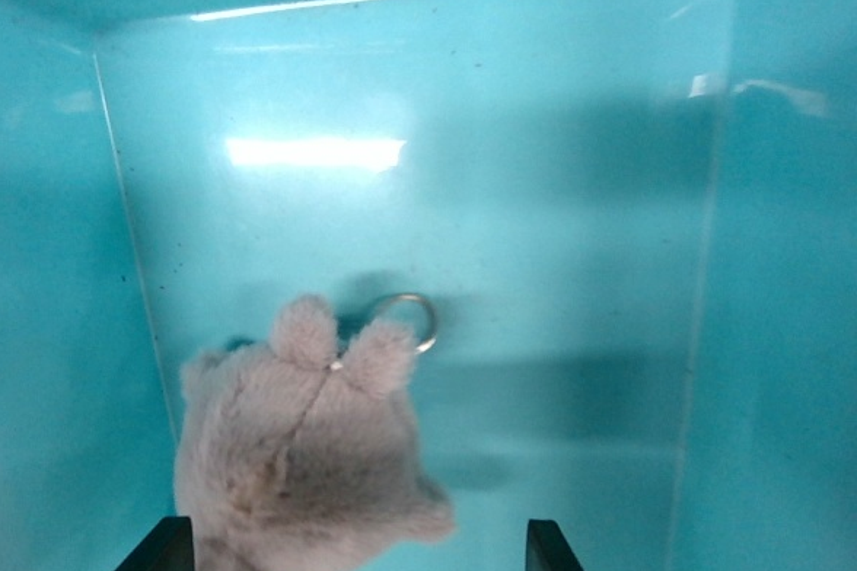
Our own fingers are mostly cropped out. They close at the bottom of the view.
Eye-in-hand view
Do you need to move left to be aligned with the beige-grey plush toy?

Yes.

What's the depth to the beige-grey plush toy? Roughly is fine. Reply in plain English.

In camera coordinates, the beige-grey plush toy has a depth of 17 centimetres.

